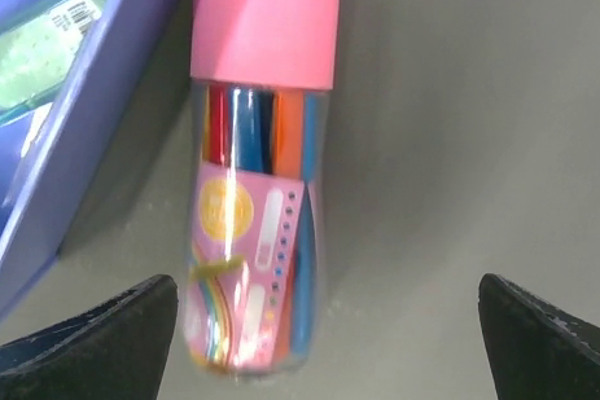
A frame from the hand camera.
Prompt: For alignment with the purple-blue bin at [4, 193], would you move the gripper left or right?
Response: left

Prompt: For alignment with the bottle at [12, 67], would you move the gripper left or right?
Response: left

Prompt: Along the tool's pointing axis, how far past the tip is the bottle at [12, 67]? (in cm) Leave out the unit.
Response: 5.2

Prompt: What is the forward (approach-axis) distance from the jaw tips to the purple-blue bin? (in cm) Leave out the unit.
Response: 3.9

